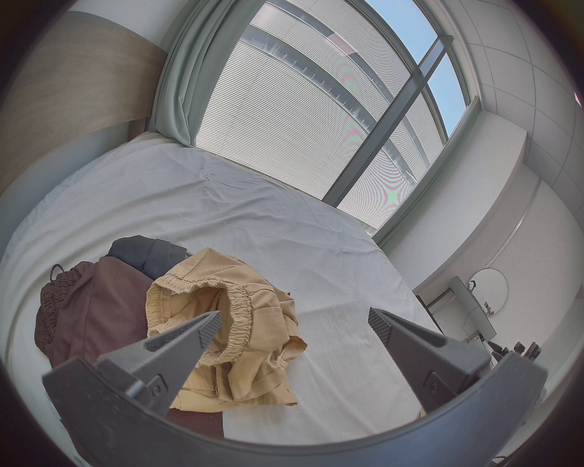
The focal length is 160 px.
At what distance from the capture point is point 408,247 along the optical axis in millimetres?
1741

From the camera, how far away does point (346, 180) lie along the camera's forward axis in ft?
4.631

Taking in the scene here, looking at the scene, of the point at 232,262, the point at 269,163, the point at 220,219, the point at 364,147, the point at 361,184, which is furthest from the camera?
the point at 361,184

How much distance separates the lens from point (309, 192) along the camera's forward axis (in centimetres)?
148.1

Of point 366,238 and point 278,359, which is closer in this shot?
point 278,359

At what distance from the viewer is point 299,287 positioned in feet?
1.447

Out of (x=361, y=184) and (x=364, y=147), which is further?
(x=361, y=184)

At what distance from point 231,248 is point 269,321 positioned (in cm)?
27.6

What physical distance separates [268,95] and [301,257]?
40.98 inches

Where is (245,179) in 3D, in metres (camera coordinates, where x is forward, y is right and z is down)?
(0.835, -0.257, -0.302)

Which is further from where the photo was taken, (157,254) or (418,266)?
(418,266)

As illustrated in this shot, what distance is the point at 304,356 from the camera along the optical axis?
28.7cm

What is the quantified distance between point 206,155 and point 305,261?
2.732 ft

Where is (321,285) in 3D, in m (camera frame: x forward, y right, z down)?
(0.505, 0.099, 0.171)

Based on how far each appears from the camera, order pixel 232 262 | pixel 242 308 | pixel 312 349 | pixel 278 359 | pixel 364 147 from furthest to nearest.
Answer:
pixel 364 147 → pixel 312 349 → pixel 232 262 → pixel 278 359 → pixel 242 308

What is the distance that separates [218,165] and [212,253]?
696 mm

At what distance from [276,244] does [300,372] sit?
1.250 feet

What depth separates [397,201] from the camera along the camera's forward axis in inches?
69.71

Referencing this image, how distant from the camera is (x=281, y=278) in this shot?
0.432m

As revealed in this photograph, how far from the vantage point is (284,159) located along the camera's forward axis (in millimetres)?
1175

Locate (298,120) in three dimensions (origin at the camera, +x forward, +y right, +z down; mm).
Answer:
(999, 51, -831)

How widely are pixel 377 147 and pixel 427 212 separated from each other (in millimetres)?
1153

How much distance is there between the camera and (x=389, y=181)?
1.529 metres
